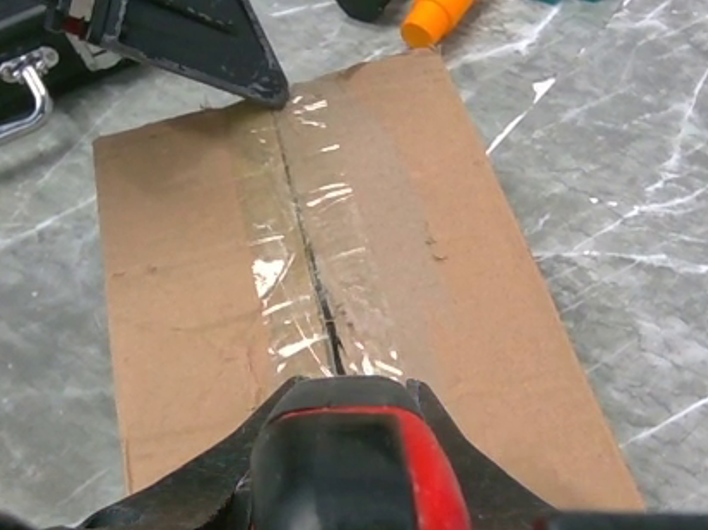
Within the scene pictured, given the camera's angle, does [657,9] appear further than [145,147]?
Yes

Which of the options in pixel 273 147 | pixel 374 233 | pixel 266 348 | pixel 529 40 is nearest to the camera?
pixel 266 348

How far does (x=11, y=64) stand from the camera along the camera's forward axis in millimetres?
432

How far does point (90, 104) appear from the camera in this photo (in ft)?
1.537

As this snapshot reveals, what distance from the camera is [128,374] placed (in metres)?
0.248

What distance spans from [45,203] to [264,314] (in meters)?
0.243

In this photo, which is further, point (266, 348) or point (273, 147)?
point (273, 147)

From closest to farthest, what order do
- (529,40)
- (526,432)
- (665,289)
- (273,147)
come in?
1. (526,432)
2. (273,147)
3. (665,289)
4. (529,40)

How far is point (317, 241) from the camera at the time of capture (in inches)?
10.48

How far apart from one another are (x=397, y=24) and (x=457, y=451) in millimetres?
421

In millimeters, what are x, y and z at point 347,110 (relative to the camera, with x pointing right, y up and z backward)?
(-3, 66, -299)

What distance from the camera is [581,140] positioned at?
0.409 metres

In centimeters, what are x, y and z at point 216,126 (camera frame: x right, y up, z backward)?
(-6.0, 6.0, -30.3)

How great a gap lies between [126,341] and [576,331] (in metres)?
0.221

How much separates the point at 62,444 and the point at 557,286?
10.70 inches

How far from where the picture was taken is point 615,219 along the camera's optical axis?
1.241 feet

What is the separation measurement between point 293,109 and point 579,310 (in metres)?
0.179

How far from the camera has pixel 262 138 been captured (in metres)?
0.297

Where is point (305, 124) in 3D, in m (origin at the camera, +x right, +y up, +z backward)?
(-0.021, 0.060, -0.298)

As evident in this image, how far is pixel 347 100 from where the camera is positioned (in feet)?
0.992

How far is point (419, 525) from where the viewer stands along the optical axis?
63 millimetres

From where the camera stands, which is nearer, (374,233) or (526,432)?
(526,432)

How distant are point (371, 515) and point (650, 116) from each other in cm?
41.0
